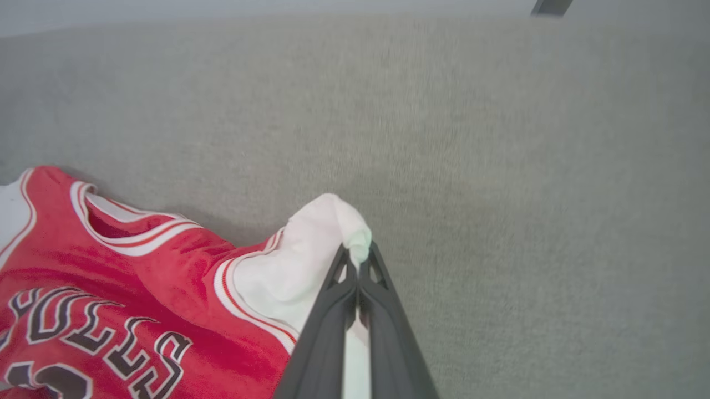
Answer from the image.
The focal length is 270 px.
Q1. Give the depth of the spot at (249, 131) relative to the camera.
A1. It's about 25.0cm away.

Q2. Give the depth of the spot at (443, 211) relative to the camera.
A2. It's about 21.6cm away.

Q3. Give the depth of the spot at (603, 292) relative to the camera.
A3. It's about 19.6cm away.

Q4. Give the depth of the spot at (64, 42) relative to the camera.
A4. It's about 33.5cm away.

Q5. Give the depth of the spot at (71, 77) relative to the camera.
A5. It's about 30.6cm away.

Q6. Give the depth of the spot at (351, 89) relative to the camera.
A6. It's about 25.6cm away.

